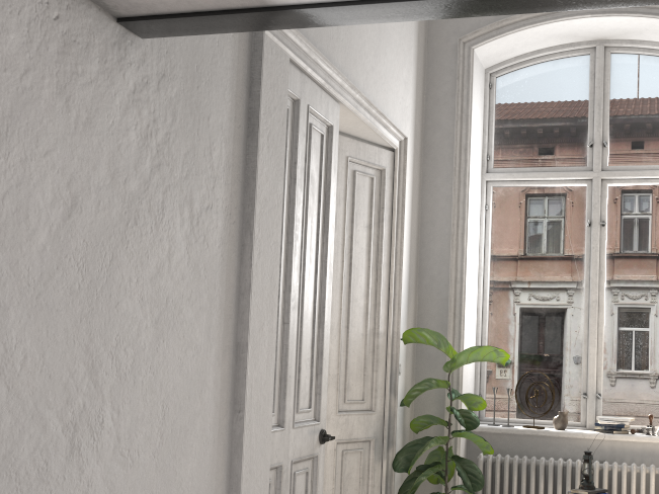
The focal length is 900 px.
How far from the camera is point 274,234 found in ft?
13.6

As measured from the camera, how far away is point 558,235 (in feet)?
22.3

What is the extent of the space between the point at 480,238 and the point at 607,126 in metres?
1.29

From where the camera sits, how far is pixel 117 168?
9.72ft

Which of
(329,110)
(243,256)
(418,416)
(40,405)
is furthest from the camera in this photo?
(418,416)

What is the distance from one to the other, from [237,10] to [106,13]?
16.8 inches

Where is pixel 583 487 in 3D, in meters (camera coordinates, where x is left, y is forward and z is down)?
(-1.69, 5.80, 1.60)

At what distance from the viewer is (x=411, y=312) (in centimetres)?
646

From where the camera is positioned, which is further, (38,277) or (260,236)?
(260,236)

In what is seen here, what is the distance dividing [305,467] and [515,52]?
3.88 m

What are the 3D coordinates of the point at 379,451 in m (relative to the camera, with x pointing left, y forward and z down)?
(-0.32, 5.78, 1.34)

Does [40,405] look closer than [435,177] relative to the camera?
Yes

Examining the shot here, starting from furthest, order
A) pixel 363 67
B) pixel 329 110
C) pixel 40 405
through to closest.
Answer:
pixel 363 67, pixel 329 110, pixel 40 405

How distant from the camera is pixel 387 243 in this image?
5949mm

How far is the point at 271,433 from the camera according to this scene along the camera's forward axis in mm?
4148

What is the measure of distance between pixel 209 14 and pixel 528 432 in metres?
4.49

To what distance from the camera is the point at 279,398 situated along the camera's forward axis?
14.0 feet

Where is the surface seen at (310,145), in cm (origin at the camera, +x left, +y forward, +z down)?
(10, 465, -52)

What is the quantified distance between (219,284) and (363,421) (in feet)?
7.79

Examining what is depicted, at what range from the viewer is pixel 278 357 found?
4.28m

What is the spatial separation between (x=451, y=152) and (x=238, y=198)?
318cm

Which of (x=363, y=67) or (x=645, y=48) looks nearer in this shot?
(x=363, y=67)

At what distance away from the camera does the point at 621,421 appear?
20.6 ft
